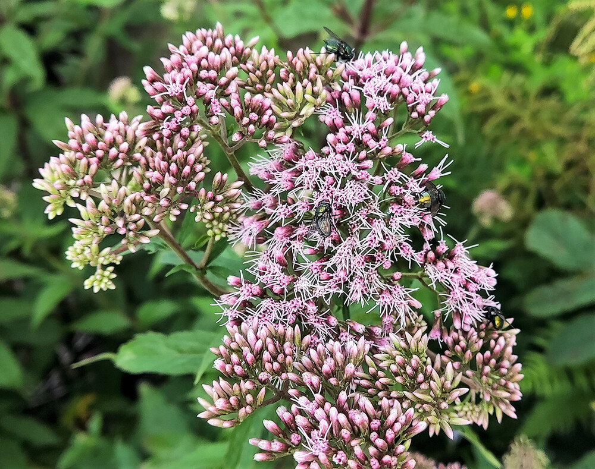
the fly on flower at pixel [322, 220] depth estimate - 7 inches
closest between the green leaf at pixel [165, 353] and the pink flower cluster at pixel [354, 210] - The pink flower cluster
